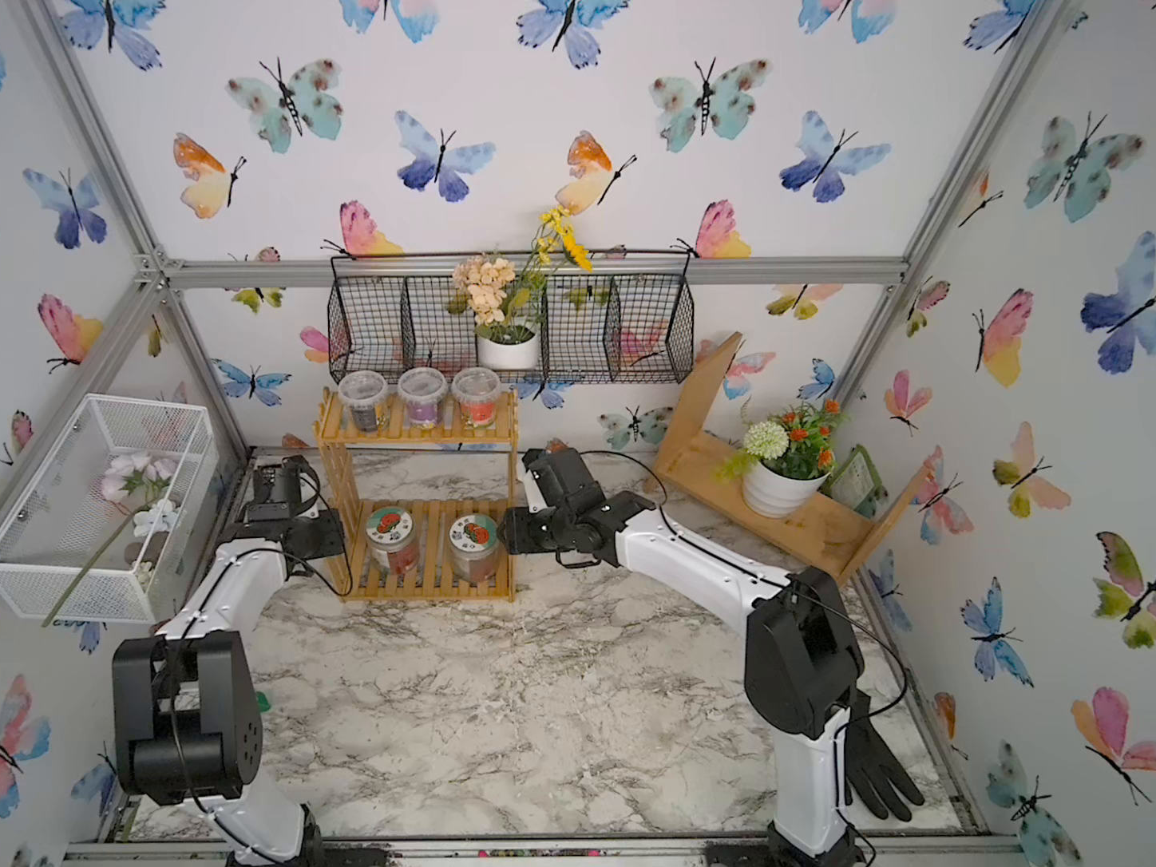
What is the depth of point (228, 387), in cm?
115.2
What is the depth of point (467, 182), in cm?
88.0
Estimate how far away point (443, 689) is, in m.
0.917
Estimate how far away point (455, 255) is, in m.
0.898
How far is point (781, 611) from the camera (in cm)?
54.7
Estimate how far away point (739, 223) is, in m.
0.926
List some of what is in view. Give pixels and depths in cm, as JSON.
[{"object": "clear tub red seeds", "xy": [473, 387], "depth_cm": 84.7}, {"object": "pink artificial flower stem", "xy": [132, 481], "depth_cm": 75.5}, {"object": "black rubber glove", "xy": [886, 785], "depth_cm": 82.2}, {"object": "green seed packet", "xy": [858, 484], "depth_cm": 111.9}, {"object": "white pot beige flowers", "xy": [507, 303], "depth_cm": 88.2}, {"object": "white pot orange flowers", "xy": [783, 465], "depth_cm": 98.3}]
